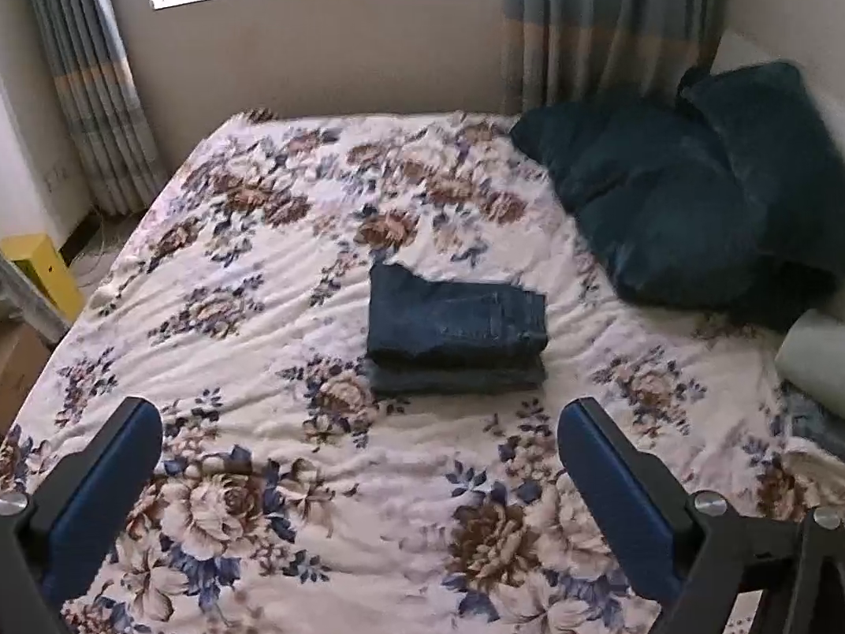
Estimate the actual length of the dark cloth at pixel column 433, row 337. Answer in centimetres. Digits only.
31.4

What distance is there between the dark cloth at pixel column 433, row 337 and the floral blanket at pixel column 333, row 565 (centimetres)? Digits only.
41.4

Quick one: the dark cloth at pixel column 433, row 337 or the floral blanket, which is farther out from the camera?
dark cloth

